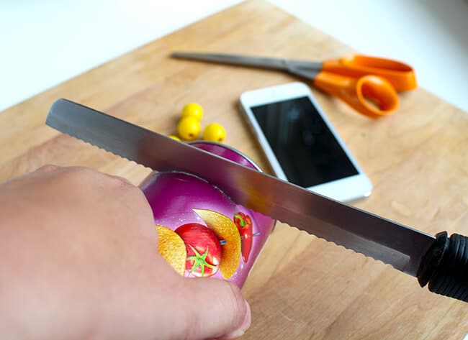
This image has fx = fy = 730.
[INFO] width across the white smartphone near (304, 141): 55 mm
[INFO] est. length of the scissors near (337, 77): 192 mm
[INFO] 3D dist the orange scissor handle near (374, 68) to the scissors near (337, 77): 33 mm
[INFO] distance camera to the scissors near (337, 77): 589 mm
